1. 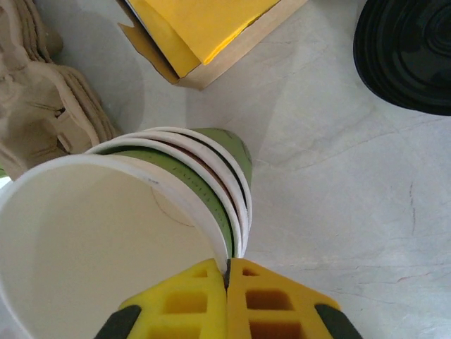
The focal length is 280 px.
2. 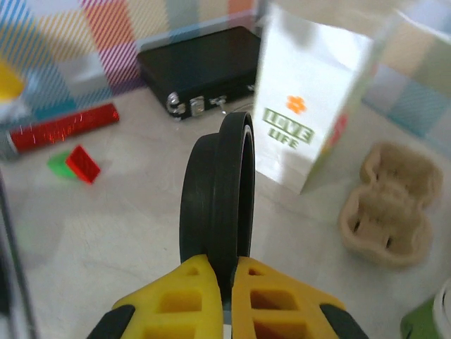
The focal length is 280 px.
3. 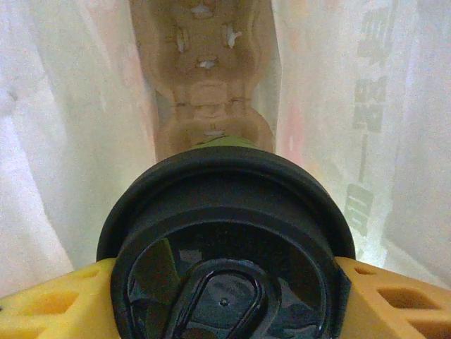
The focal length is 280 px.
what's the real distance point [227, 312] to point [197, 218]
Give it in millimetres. 32mm
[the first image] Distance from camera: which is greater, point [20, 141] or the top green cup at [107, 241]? point [20, 141]
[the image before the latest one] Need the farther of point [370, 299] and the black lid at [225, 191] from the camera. point [370, 299]
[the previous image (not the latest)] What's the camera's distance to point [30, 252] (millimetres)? 394mm
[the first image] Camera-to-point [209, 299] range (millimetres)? 66mm
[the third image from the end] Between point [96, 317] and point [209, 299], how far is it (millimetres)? 86mm
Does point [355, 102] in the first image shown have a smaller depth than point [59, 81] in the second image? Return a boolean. true
